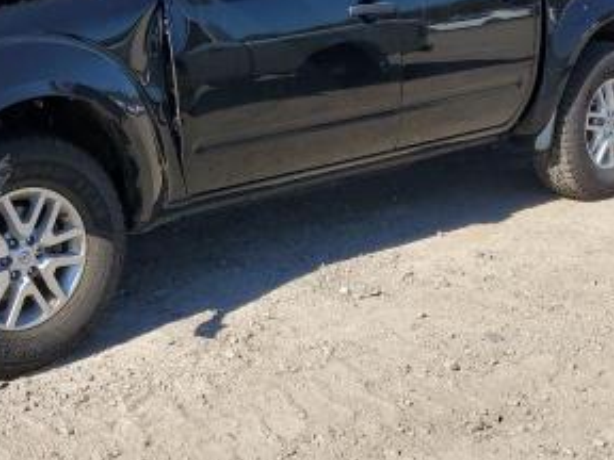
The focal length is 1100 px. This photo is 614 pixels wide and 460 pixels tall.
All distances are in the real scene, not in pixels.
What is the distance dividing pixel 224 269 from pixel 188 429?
152cm

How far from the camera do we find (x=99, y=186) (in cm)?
404

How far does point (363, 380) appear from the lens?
4074mm

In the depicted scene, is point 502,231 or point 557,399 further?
point 502,231

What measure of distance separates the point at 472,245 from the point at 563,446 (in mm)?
1981

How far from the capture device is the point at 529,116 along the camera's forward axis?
5888mm

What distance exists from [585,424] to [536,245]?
187 cm

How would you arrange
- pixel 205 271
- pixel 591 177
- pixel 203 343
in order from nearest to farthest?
pixel 203 343
pixel 205 271
pixel 591 177

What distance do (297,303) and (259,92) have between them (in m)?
0.92

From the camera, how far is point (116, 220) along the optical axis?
4121 millimetres

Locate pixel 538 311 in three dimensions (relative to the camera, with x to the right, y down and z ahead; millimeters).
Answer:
(945, 330, 4739)

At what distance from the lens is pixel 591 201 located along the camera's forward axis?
634cm

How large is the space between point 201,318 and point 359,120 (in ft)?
3.79

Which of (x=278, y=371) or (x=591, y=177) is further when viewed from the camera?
(x=591, y=177)

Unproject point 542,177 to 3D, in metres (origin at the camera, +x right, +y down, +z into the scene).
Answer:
(1.30, -0.30, 6.29)

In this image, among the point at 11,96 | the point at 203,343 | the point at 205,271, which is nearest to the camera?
the point at 11,96

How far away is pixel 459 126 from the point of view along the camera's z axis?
550 cm

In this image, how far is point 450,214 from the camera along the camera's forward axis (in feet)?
20.0

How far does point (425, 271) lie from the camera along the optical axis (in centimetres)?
518

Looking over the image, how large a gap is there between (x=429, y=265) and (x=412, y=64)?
938mm

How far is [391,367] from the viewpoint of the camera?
13.7ft

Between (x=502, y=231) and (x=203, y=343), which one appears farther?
(x=502, y=231)

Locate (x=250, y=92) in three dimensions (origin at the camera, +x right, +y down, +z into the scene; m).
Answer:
(-0.23, -0.56, 4.46)
